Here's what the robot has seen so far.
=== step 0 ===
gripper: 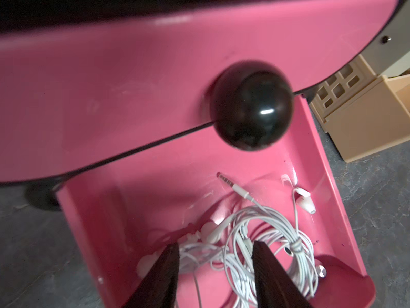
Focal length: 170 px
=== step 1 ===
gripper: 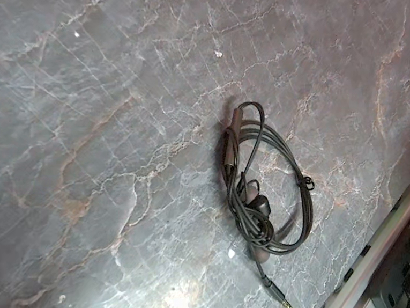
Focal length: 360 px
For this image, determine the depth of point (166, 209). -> Looks like 20.7 centimeters.
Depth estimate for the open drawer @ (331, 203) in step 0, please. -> Close to 14.2 centimeters.
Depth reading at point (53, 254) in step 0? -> Roughly 16.8 centimeters from the viewpoint.
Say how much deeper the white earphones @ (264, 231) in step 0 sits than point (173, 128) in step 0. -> It's 6.9 centimeters deeper.
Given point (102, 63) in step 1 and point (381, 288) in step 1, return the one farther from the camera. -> Point (381, 288) in step 1, I'd say.
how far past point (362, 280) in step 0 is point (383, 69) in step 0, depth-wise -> The gap is 4.2 centimeters.
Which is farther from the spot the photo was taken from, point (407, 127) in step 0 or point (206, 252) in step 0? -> It would be point (407, 127) in step 0.
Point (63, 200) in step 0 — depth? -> It's roughly 9.0 centimeters from the lens.
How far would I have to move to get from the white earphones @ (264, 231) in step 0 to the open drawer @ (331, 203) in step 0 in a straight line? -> About 6.2 centimeters apart.
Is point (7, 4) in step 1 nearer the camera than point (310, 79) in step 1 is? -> yep
